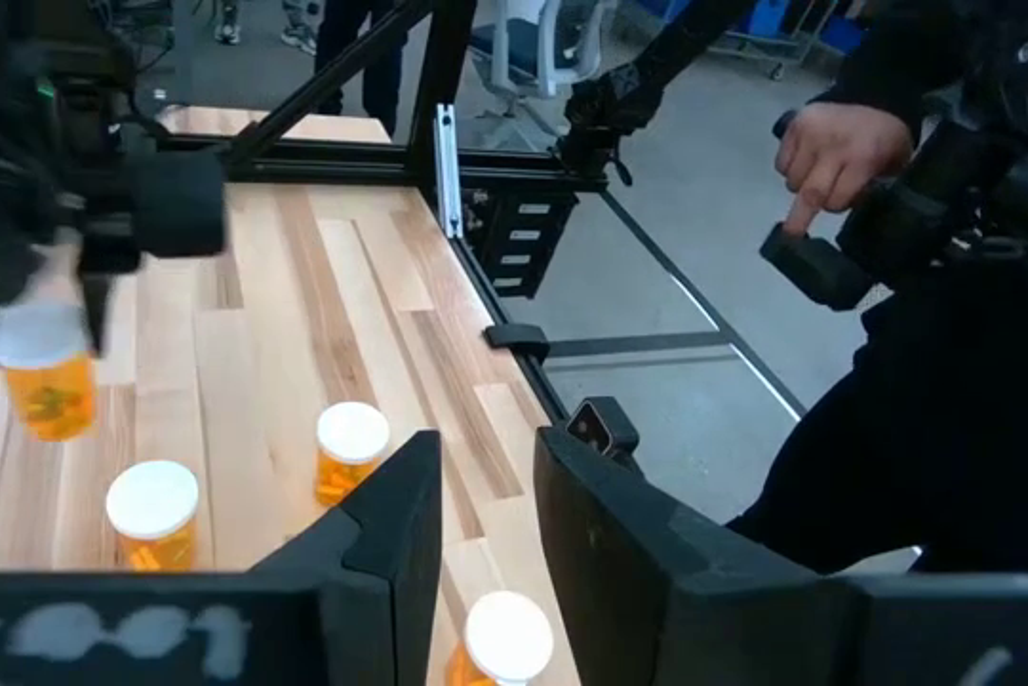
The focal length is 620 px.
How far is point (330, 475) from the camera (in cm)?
40.1
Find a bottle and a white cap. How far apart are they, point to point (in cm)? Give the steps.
Bottle: pixel (503, 650), depth ≈ 30.9 cm
White cap: pixel (153, 492), depth ≈ 32.8 cm
Gap in the image plane ≈ 20.0 cm
Depth gap = 32.8 − 30.9 = 1.9 cm
Straight-line distance = √(gap in the image plane² + depth gap²) = √(20.0² + 1.9²) = 20.1 cm
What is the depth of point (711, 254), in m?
2.649
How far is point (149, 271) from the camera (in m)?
0.554
